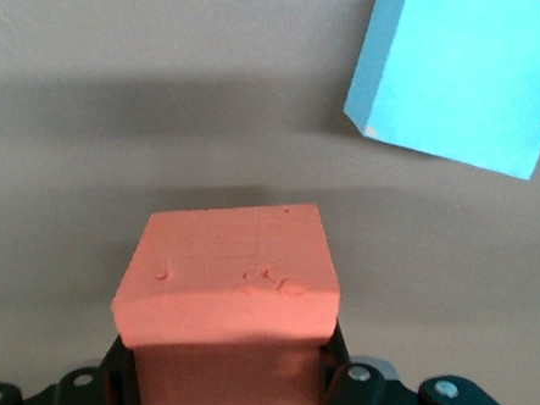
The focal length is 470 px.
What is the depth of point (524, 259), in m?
0.233
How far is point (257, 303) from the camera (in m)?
0.125
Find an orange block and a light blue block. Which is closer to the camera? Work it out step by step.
Orange block: pixel (226, 303), depth ~ 12.5 cm
Light blue block: pixel (466, 65), depth ~ 15.6 cm
Depths: 12.5 < 15.6
Closer to the camera: orange block
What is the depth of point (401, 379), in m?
0.253
